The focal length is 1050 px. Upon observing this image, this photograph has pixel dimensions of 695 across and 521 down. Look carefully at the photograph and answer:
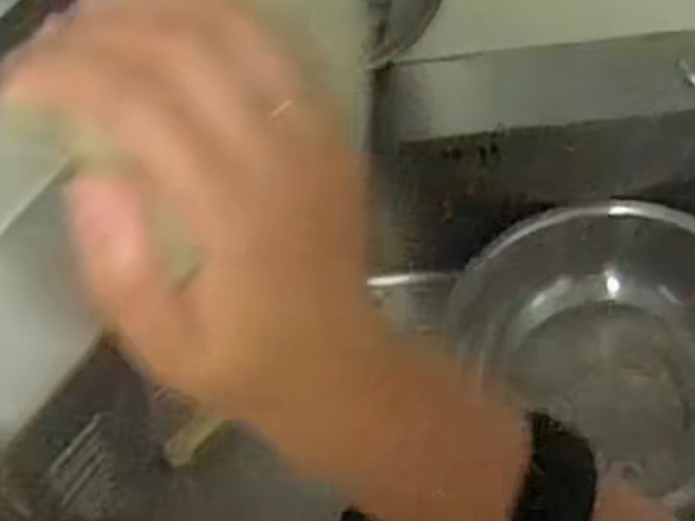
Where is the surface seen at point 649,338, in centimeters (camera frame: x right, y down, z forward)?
(26.2, 6.7, 88.8)

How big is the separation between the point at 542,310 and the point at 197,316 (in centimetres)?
65.4

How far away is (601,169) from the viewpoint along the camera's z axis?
83.7cm

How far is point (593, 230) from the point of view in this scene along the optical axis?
0.856 metres

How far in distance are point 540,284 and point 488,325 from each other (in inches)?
2.23

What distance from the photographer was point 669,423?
886 mm

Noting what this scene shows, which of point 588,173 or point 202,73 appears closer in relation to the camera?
point 202,73

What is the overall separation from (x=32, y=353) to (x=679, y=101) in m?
0.637

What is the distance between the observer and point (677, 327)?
34.04 inches

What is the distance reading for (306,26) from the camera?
1.031ft

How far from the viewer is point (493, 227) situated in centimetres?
86.2

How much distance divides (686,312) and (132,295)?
68.9 centimetres

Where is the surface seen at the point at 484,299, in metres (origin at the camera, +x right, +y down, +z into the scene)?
(0.117, 0.033, 0.883)

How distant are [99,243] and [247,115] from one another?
0.049 metres

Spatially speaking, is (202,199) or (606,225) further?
(606,225)

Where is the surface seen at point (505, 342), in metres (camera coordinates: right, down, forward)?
(0.136, 0.070, 0.895)

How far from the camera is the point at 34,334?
11.09 inches

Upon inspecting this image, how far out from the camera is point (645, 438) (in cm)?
90.3

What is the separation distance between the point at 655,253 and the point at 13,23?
68.1cm

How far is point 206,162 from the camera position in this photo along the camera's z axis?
0.261m

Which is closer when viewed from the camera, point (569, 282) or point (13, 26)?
point (13, 26)
